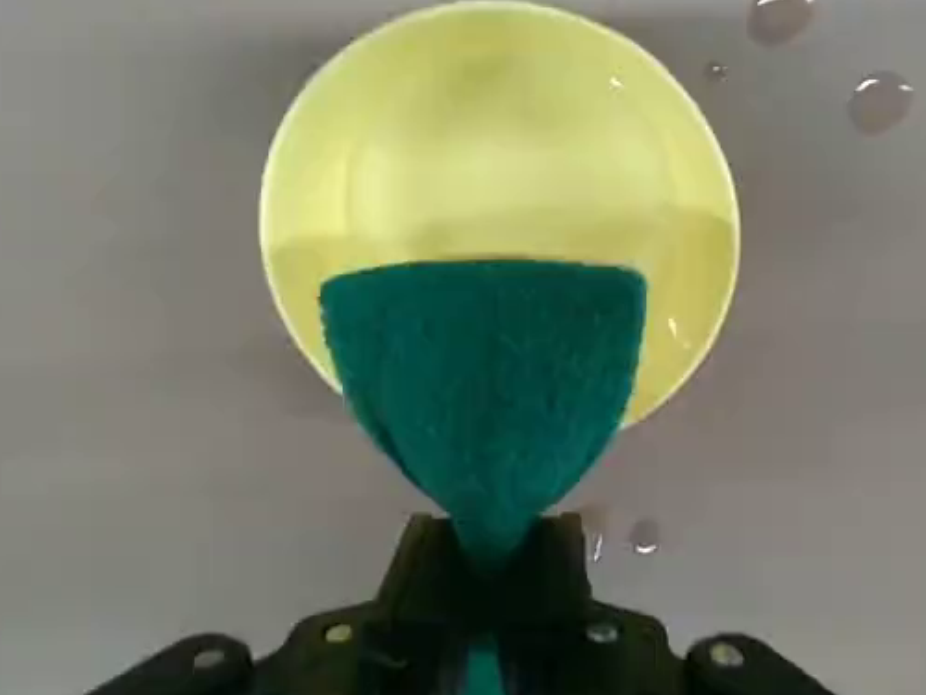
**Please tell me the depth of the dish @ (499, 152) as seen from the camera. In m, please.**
roughly 0.208 m

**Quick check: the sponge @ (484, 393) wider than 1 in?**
yes

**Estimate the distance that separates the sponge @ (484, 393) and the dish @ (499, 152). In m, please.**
roughly 0.103 m

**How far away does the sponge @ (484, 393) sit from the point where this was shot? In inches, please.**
roughly 5.0 in

